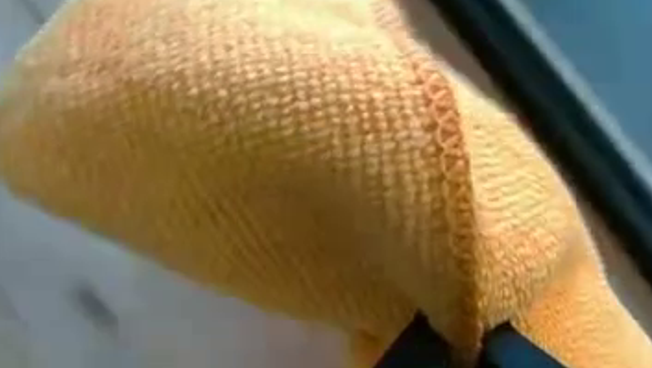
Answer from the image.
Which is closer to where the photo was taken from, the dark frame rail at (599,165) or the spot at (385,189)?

The spot at (385,189).

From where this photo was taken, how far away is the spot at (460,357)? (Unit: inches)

Around 3 in.

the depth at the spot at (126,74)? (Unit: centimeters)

Around 11 cm.

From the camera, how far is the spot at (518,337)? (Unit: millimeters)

Around 87 mm.

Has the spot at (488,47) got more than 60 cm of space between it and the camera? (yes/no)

No.

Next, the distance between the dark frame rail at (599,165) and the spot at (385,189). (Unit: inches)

Around 8 in.

